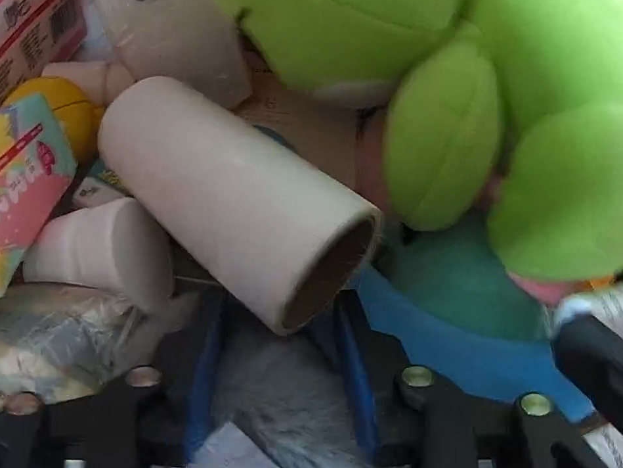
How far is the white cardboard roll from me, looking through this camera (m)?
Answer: It's about 0.106 metres away.
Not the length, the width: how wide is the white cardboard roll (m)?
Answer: That'd be about 0.042 metres.
